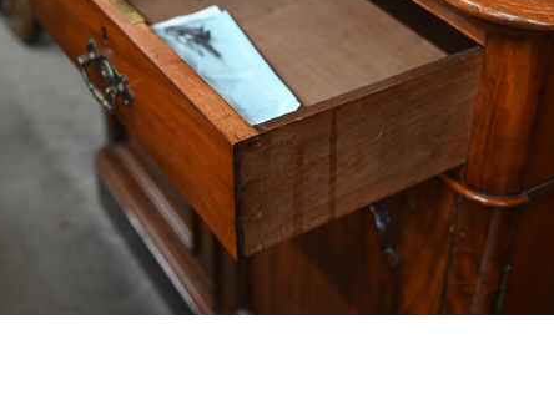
the open wooden drawer distance to camera: 1.6 meters
sensor-to-brass drop handle distance: 1.5 meters
the blue paper card camera distance: 1.6 meters
